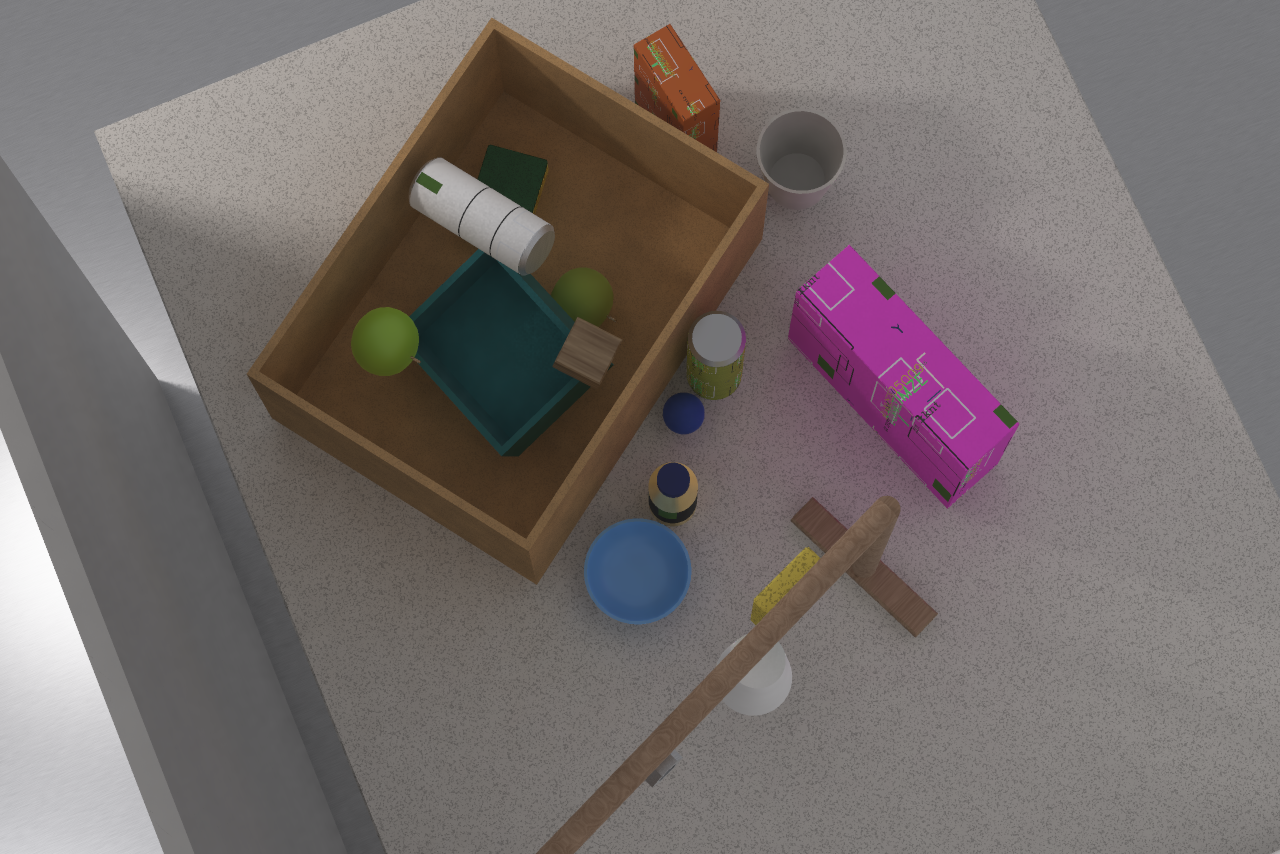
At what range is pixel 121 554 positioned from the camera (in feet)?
7.657

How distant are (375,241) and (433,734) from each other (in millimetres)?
461

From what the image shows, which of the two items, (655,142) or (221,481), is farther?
(221,481)

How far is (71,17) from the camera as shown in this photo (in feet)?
12.150

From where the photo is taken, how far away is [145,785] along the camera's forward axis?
2.013 m

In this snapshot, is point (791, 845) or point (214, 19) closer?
point (791, 845)

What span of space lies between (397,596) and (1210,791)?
774 mm

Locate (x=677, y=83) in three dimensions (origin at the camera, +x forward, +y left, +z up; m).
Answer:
(2.563, -0.034, 0.313)

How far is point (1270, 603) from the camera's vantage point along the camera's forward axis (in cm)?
262.3

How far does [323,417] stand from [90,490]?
0.863ft

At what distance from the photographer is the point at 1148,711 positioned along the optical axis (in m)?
2.601

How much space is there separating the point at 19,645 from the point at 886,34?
4.691 feet

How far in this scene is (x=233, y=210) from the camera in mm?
2717

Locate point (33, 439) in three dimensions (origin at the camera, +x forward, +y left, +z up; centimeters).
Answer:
(207.2, 44.7, -0.9)

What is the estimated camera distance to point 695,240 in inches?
106.45

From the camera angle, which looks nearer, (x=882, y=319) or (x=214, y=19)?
(x=882, y=319)

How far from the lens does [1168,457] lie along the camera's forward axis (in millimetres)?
2655
